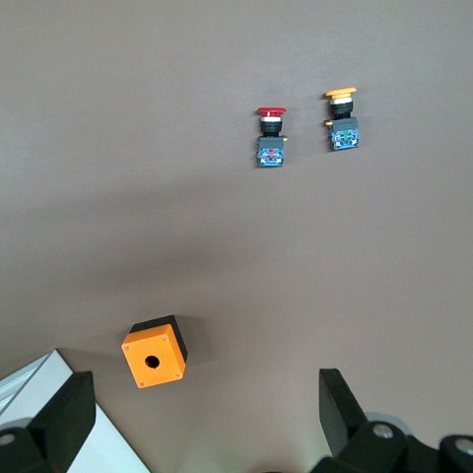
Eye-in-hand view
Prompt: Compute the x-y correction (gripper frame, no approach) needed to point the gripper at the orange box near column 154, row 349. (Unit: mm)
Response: left 100; down 149

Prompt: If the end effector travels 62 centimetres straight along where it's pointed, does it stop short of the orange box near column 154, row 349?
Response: No.

